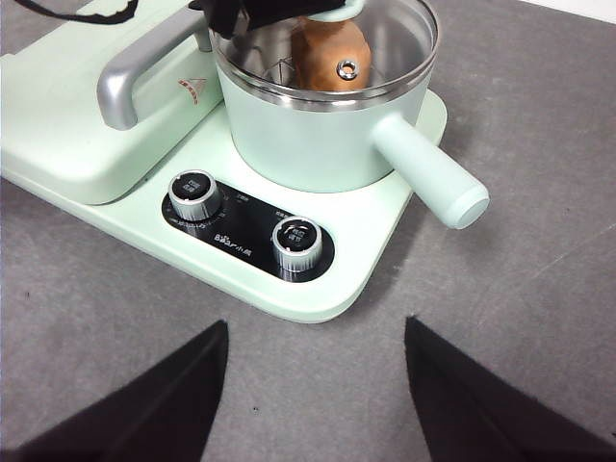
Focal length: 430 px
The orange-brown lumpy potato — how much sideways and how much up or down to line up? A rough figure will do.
Right by 0 inches, up by 3 inches.

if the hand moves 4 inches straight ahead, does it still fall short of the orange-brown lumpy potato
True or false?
True.

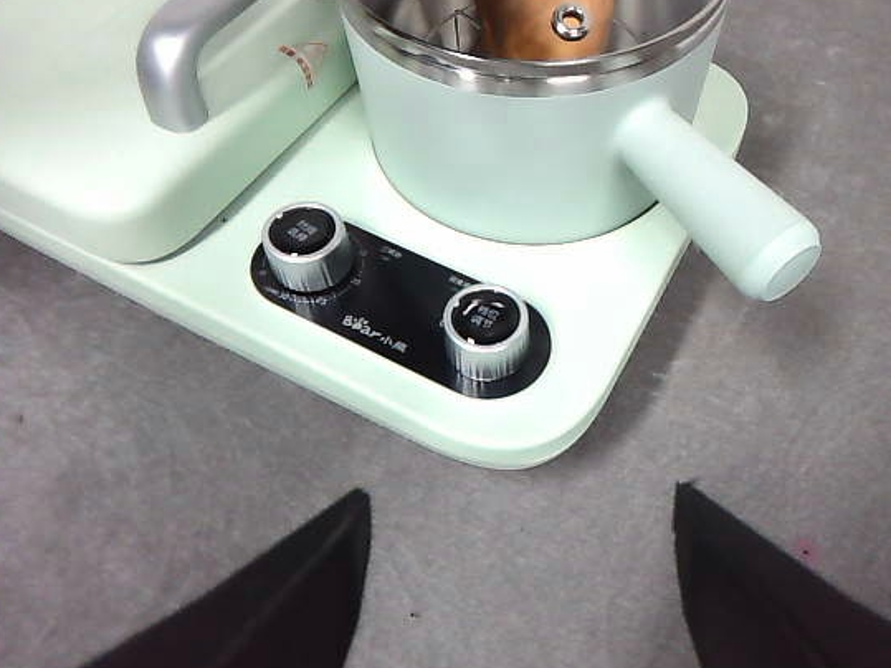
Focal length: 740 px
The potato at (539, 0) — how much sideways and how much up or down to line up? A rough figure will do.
Right by 0 inches, up by 3 inches.

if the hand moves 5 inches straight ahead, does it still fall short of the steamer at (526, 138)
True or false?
True.

